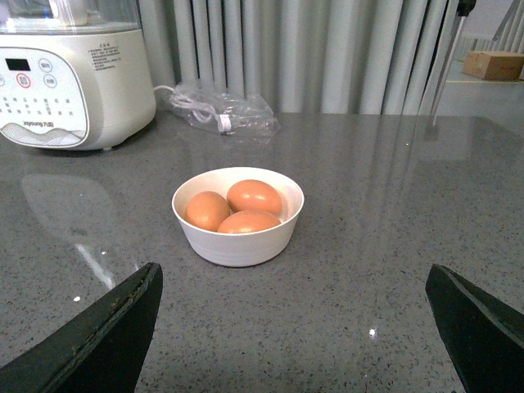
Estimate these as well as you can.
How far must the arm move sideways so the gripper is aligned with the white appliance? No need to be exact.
left by 10 in
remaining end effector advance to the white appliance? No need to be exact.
14 in
